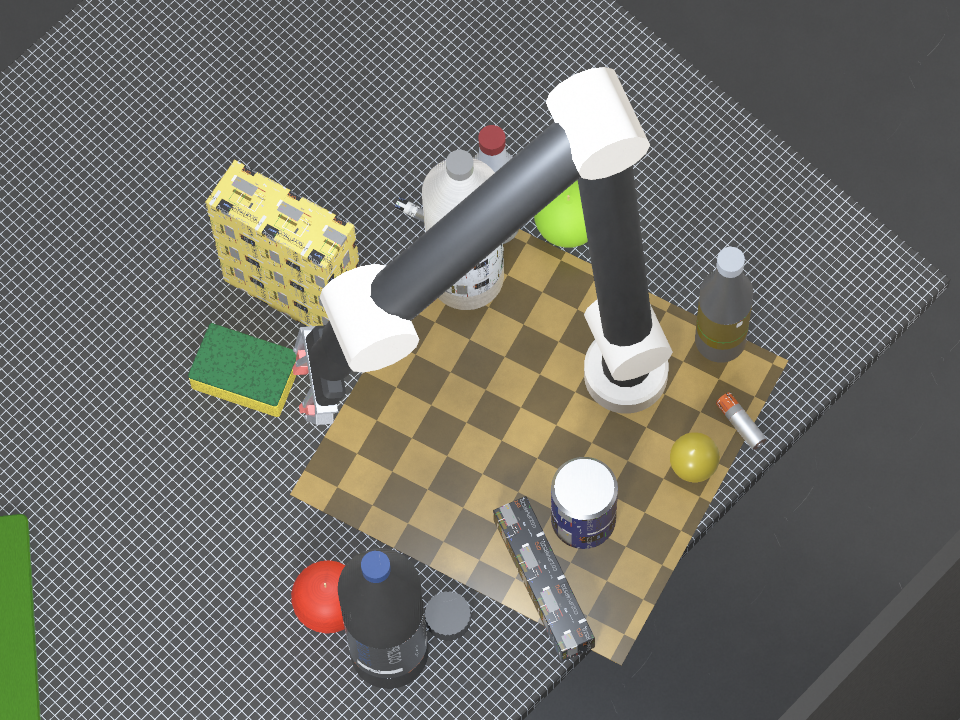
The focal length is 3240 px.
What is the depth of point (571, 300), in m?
3.783
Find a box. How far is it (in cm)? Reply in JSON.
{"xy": [544, 579], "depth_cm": 361.7}
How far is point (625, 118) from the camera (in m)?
3.057
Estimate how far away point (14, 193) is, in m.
3.850
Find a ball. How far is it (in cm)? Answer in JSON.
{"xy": [694, 457], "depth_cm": 364.9}
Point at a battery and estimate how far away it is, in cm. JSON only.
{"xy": [741, 421], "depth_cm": 370.1}
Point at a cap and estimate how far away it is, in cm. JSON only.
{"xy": [448, 616], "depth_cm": 362.0}
